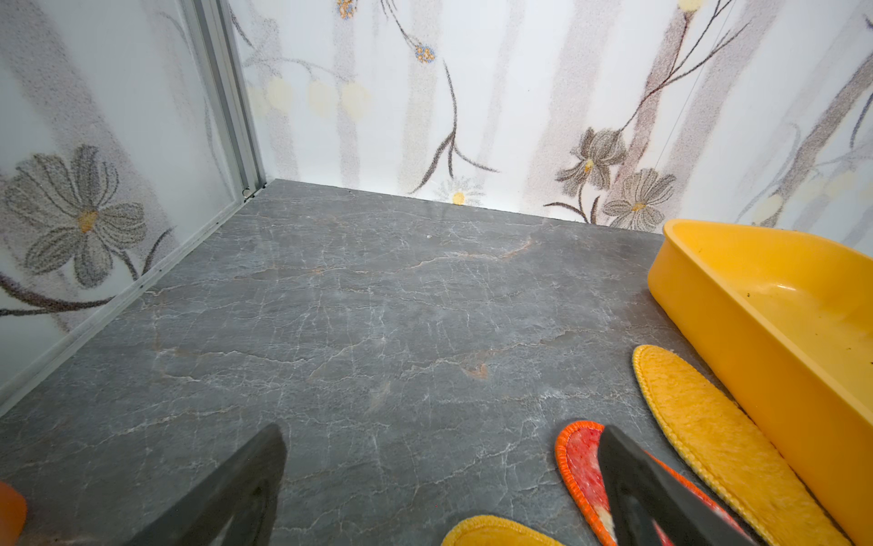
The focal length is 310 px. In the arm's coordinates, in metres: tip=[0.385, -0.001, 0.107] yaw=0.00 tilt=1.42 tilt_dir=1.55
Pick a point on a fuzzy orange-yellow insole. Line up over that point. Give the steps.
Fuzzy orange-yellow insole: pixel (716, 438)
Spot straight below the gripper: (420, 545)
Error right in the picture ≈ 0.200 m
Error up in the picture ≈ 0.058 m
Picture right, in the arm's axes = (cos(yaw), sin(yaw)) = (cos(0.00), sin(0.00)) = (1.000, 0.000)
Picture up, in the arm's axes = (-sin(yaw), cos(yaw)) = (0.000, 1.000)
Move = error right × picture right + error up × picture up = 0.200 × (1.000, 0.000) + 0.058 × (0.000, 1.000) = (0.200, 0.058) m
Goal = tip + move = (0.385, -0.001) + (0.200, 0.058) = (0.585, 0.057) m
Length of the move = √(0.200² + 0.058²) = 0.208 m
Lined up to begin with (within 0.02 m)? 0.208 ≥ 0.02, so no
